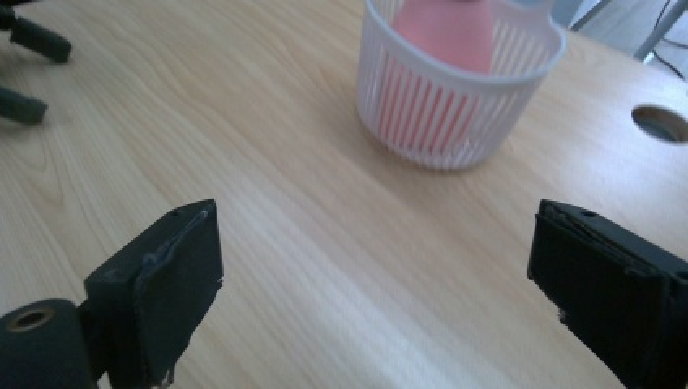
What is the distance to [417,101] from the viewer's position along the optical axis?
0.707 ft

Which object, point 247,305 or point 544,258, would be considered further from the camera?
point 247,305

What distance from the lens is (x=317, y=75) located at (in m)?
0.331

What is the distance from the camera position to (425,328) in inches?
7.93

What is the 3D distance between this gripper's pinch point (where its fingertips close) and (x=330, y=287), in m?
0.114

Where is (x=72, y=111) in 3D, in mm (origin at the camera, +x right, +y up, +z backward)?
(-228, 70, -294)

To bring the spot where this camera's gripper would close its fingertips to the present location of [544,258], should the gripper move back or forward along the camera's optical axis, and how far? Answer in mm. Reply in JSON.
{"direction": "back", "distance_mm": 26}

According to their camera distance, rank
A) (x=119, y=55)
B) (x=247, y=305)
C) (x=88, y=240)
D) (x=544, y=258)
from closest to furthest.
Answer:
1. (x=544, y=258)
2. (x=247, y=305)
3. (x=88, y=240)
4. (x=119, y=55)

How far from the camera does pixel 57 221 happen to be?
234 millimetres

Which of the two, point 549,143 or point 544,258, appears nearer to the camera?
point 544,258

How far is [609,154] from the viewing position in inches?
11.23

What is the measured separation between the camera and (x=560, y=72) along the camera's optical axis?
0.349 meters

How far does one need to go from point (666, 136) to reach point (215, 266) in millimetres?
386

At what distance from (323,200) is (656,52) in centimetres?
192.5

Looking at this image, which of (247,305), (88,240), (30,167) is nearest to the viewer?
(247,305)

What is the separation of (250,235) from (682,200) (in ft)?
1.031

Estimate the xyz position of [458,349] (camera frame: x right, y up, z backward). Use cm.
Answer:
(6.4, -8.7, -19.6)

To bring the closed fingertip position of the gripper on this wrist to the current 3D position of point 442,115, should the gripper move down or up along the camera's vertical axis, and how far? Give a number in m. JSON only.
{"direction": "up", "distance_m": 0.054}

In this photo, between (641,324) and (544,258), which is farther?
(544,258)

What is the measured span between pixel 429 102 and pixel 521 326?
0.142 meters

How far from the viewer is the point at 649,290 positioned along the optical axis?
2.39 inches

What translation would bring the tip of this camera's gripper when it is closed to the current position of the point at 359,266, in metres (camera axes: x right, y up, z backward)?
(0.001, -0.039, -0.110)

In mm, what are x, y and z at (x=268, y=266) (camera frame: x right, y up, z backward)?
(-47, -45, -220)

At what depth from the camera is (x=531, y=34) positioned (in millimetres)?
228

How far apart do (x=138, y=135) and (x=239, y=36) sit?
0.154m

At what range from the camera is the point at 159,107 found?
0.983ft

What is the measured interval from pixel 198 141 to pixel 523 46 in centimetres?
24.6
